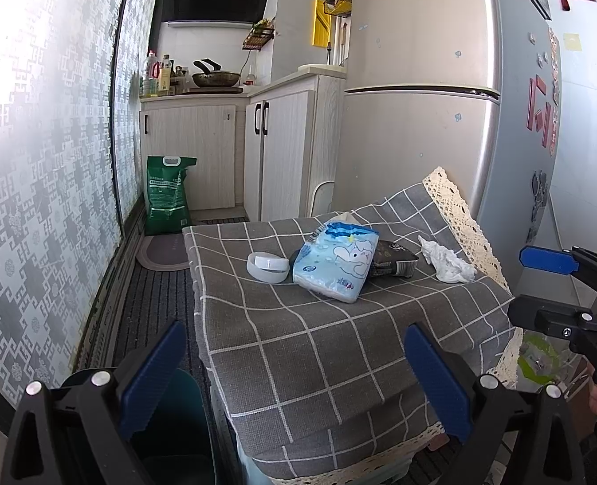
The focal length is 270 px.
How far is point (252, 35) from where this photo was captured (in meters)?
1.242

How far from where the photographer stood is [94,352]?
497 millimetres

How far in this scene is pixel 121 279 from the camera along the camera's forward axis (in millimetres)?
842

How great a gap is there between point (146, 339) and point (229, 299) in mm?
687

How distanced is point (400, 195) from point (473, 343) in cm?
25.4

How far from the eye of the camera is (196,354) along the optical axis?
0.673 meters

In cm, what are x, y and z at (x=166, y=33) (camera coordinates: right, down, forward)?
(-90.1, -145.7, 130.0)

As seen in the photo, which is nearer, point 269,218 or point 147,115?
point 269,218

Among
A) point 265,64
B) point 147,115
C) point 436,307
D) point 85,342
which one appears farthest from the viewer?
point 265,64

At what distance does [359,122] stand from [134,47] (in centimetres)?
133.9

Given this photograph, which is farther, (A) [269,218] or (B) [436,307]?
(A) [269,218]

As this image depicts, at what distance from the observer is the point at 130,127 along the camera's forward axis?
1.159 m

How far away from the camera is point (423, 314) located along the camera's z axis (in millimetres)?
196

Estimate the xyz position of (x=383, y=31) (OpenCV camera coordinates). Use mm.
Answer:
(172, -420, 403)

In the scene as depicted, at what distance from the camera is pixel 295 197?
76.0cm

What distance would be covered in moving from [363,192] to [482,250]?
300 mm

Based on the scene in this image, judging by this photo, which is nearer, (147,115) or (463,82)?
(463,82)

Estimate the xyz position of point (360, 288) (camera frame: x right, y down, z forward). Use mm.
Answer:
(48, 36, 207)

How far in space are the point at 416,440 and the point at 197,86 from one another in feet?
6.135

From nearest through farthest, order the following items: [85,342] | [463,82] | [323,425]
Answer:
[323,425]
[463,82]
[85,342]

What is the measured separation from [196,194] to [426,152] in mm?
1336

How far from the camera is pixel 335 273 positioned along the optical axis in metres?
0.209

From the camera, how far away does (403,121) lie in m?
0.415
